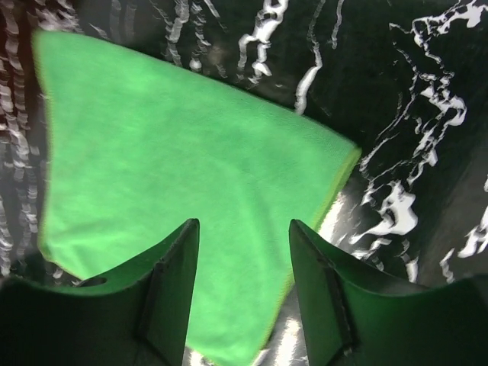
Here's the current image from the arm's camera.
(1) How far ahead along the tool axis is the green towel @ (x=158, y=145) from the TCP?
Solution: 0.124 m along the approach axis.
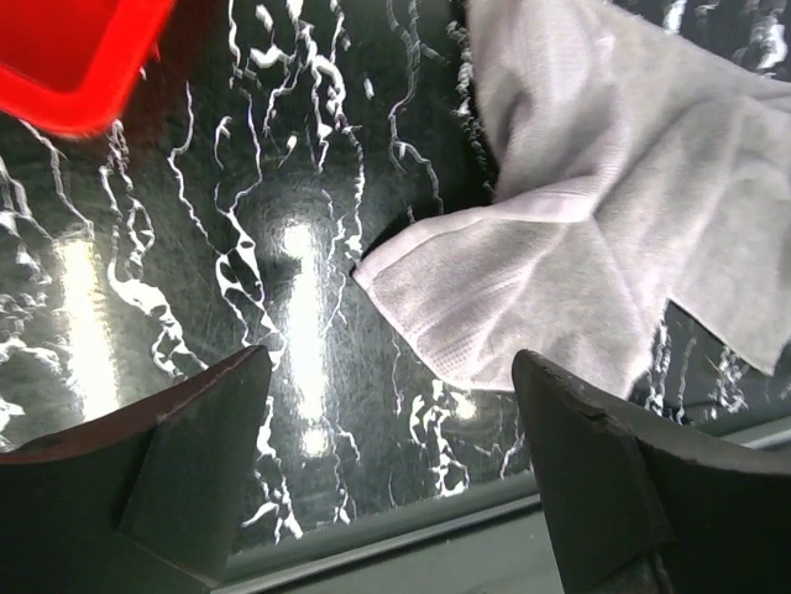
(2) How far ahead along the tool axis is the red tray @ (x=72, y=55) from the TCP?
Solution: 0.161 m along the approach axis.
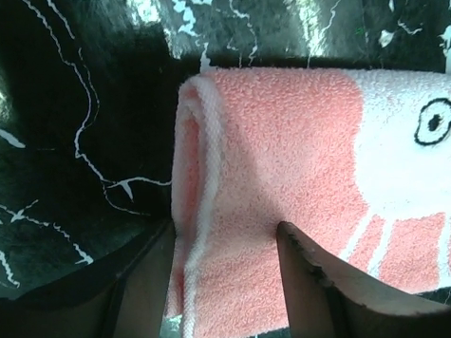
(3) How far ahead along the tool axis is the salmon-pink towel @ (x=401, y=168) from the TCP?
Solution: 0.023 m along the approach axis.
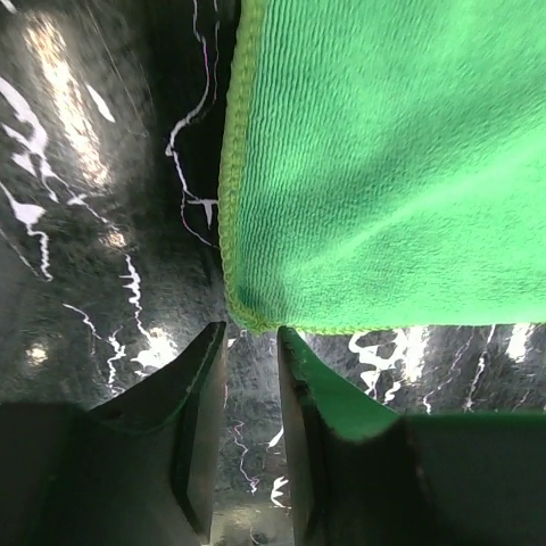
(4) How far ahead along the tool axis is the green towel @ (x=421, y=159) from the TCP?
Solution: 0.024 m along the approach axis.
